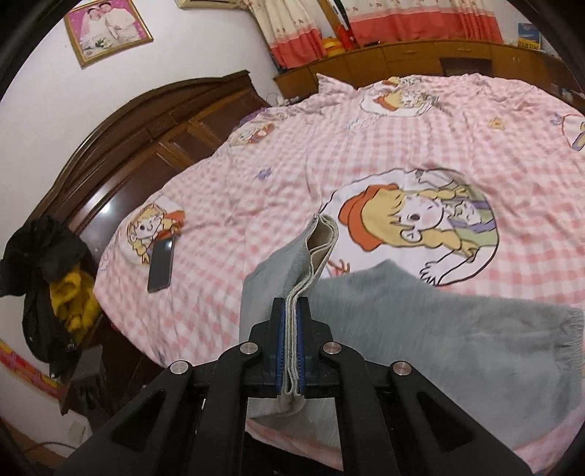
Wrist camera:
Prompt: Estimate the camera's range to the pink checked bed at [366, 139].
Response: 51.2 cm from the camera.

Prompt: Report the depth value at the surface at [416, 323].
Response: Approximately 19.5 cm.

Prompt: Who's closer to the camera, the surface at [264, 328] or the dark phone at [161, 266]?
Response: The closer one is the surface at [264, 328].

Prompt: What is the depth value of the dark wooden headboard at [146, 139]?
Response: Somewhere near 90.9 cm.

Prompt: What's the range from the camera to the surface at [293, 110]?
Response: Roughly 98.3 cm from the viewpoint.

Prompt: Would you say the grey pants at [457, 330] lies more than 7.5 cm from where the camera is?
Response: Yep

Prompt: how far away is the surface at [143, 96] from the camera in this shot
Response: Approximately 80.8 cm.

